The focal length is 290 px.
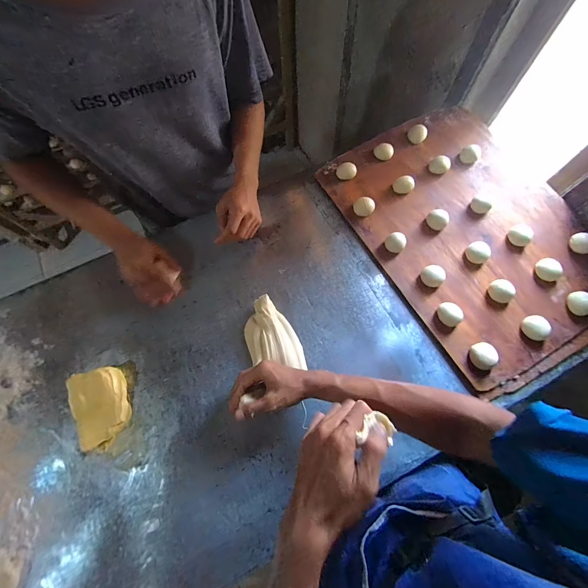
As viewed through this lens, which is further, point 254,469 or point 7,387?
point 7,387

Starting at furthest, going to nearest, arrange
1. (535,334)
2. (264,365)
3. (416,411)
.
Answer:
(535,334), (264,365), (416,411)

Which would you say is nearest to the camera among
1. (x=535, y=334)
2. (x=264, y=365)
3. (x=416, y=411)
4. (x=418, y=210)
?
(x=416, y=411)

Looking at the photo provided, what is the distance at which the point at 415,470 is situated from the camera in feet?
1.64

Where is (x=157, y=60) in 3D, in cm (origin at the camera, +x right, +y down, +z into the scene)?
(-19.7, -34.0, 41.9)

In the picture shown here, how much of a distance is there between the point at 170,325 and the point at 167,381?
10.3cm

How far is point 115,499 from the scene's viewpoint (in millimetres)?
501

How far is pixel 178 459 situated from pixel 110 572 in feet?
0.57

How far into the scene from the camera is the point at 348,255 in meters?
0.61

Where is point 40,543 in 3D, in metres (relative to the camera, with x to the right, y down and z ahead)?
(-0.396, 0.391, 0.493)

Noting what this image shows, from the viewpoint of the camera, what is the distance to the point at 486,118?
29.63 inches

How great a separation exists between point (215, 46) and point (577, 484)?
69.2cm

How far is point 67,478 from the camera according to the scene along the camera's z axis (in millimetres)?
513

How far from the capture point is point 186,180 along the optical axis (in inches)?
23.56

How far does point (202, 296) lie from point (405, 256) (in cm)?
42.4

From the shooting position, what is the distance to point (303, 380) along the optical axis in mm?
462

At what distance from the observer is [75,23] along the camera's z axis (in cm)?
36.7

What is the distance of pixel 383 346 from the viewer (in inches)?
21.78

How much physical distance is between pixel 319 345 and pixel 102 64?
542mm

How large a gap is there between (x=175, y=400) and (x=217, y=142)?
1.634 ft

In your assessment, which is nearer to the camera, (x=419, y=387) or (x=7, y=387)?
(x=419, y=387)

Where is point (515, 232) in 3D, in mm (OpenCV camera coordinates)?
(464, -130, 594)

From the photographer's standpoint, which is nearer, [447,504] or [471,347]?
[447,504]
